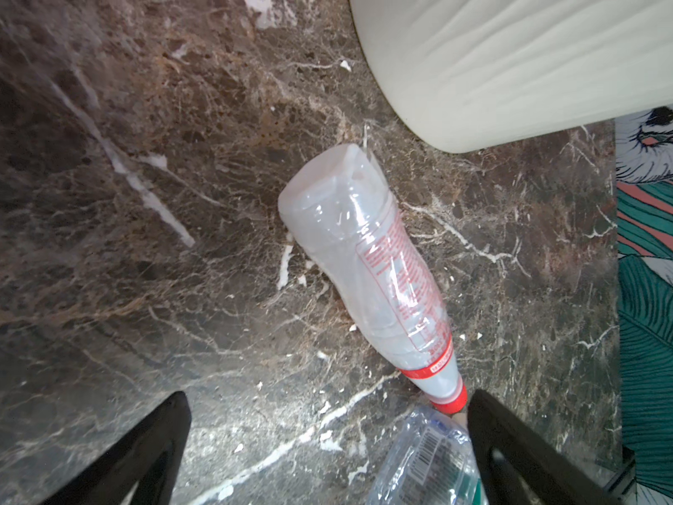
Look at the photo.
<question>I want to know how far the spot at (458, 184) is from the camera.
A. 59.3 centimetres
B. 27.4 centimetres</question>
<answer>B</answer>
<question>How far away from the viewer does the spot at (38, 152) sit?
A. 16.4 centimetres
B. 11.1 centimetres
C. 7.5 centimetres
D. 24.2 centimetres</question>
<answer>B</answer>
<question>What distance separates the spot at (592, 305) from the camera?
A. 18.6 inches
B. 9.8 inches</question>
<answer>A</answer>
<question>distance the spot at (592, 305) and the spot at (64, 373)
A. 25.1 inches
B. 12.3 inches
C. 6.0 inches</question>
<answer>A</answer>
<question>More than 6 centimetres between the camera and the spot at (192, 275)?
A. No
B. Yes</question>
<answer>B</answer>
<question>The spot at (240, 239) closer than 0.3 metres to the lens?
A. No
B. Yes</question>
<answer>B</answer>
